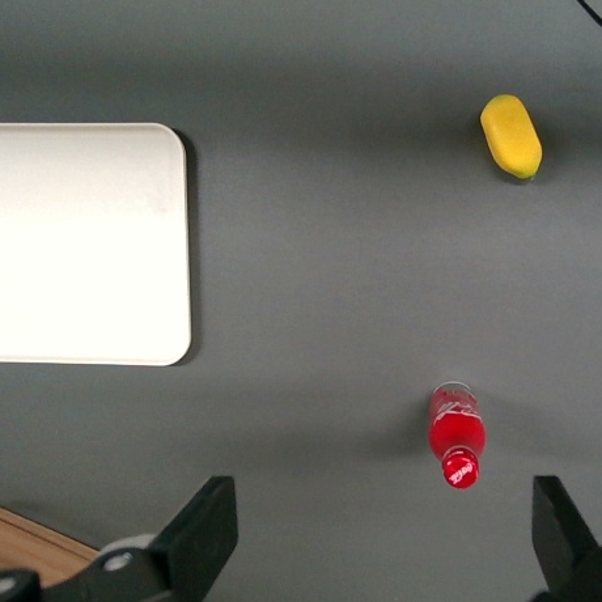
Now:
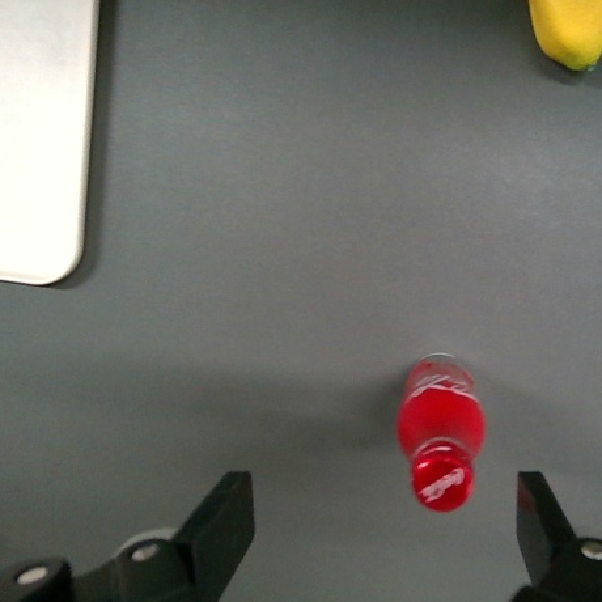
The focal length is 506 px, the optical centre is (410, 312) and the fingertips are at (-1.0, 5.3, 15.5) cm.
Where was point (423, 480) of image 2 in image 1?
[449, 473]
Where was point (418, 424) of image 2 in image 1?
[442, 438]
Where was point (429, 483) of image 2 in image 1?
[452, 474]
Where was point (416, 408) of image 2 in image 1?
[440, 428]
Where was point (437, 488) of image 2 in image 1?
[457, 476]
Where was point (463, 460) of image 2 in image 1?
[472, 457]
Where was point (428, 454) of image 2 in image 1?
[450, 457]
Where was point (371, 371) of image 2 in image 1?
[403, 399]
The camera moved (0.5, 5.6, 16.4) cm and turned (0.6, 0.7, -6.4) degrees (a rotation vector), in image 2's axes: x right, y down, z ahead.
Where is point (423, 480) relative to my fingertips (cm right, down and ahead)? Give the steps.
In image 1: (449, 473)
Lens distortion: small
Corrected for the turn = (449, 473) rotated by (-0.6, -0.7, 6.4) degrees = (424, 482)
Shift in y = 482 − 480 = 2 px, too small to triangulate
Depth by eye ≈ 22.0 cm
Right of the camera = (x − centre x) × depth ÷ focal length = (423 − 410) × 22.0 ÷ 506 = 0.6 cm
Down from the camera = (y − centre y) × depth ÷ focal length = (480 − 312) × 22.0 ÷ 506 = 7.3 cm
From the fingertips = (right, down, depth) − fingertips = (0.6, 7.3, 22.0) − (-1.0, 5.3, 15.5) = (1.6, 2.0, 6.5) cm
If I closed now, would that point be between the fingertips? no
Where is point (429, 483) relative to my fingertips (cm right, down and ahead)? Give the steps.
In image 1: (452, 474)
Lens distortion: small
Corrected for the turn = (452, 474) rotated by (-0.6, -0.7, 6.4) degrees = (427, 483)
Shift in x = 427 − 429 = -2 px, too small to triangulate
Depth by eye ≈ 21.9 cm
Right of the camera = (x − centre x) × depth ÷ focal length = (429 − 410) × 21.9 ÷ 506 = 0.8 cm
Down from the camera = (y − centre y) × depth ÷ focal length = (483 − 312) × 21.9 ÷ 506 = 7.4 cm
From the fingertips = (right, down, depth) − fingertips = (0.8, 7.4, 21.9) − (-1.0, 5.3, 15.5) = (1.8, 2.1, 6.4) cm
If I closed now, would that point be between the fingertips? no
